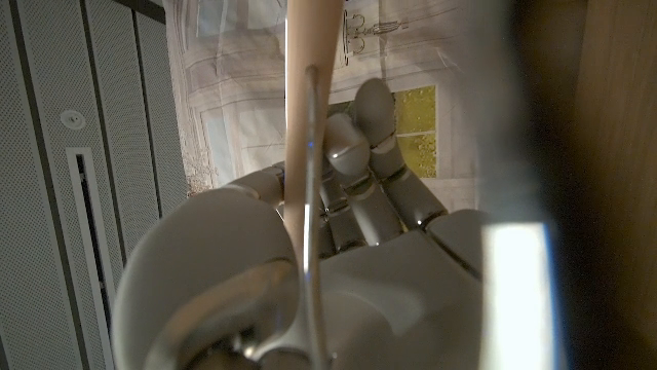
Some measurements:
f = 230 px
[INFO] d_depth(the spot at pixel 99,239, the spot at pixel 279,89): 55.3 centimeters
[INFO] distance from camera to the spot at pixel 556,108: 35.1 centimeters
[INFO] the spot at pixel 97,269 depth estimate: 106.0 centimeters
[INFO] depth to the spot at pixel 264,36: 53.3 centimeters
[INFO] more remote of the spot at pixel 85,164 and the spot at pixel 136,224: The spot at pixel 136,224
